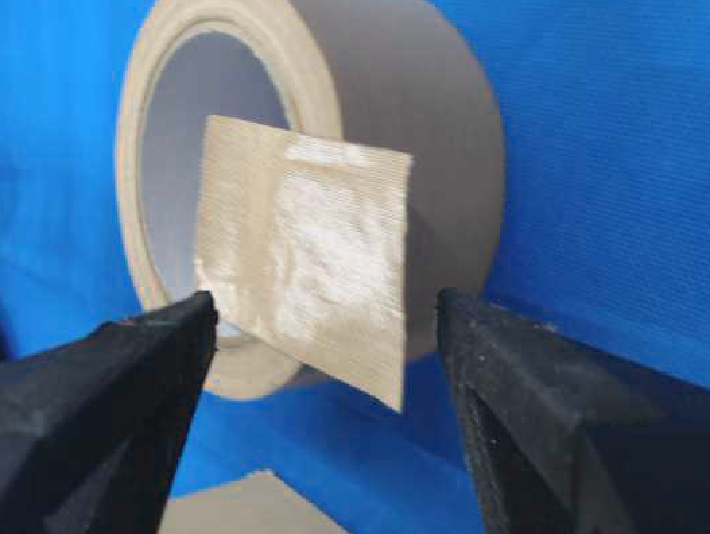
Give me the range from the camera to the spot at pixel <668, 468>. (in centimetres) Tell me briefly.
7.2 centimetres or so.
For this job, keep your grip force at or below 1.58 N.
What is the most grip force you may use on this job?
1.58 N
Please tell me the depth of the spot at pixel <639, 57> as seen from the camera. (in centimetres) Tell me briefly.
I'd estimate 16.4 centimetres.
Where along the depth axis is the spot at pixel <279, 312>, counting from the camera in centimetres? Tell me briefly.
Roughly 17.1 centimetres from the viewpoint.
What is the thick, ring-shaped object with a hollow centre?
It is a roll of tape.
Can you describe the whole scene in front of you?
A greyish-tan roll of tape rests on a blue fabric-like surface, with a shiny tan piece in front of it. My two dark gripper fingers reach in from the lower left and lower right. Part of another flat tan item shows at the bottom edge.
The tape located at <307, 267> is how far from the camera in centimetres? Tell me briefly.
It's roughly 16.2 centimetres from the lens.
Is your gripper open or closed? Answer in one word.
Open
